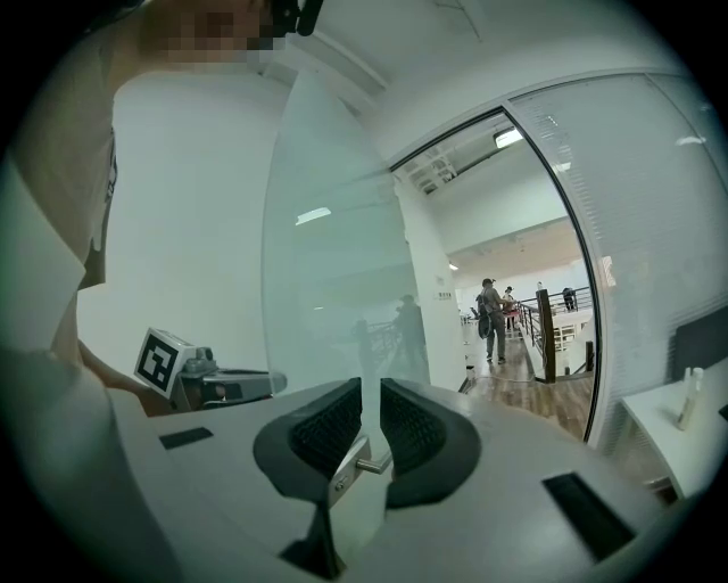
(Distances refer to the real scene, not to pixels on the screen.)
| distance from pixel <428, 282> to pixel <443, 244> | 1.17 m |
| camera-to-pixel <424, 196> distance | 2.62 m |
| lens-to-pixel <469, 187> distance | 2.22 m |
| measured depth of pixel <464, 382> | 2.25 m |
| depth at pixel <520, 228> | 1.78 m |
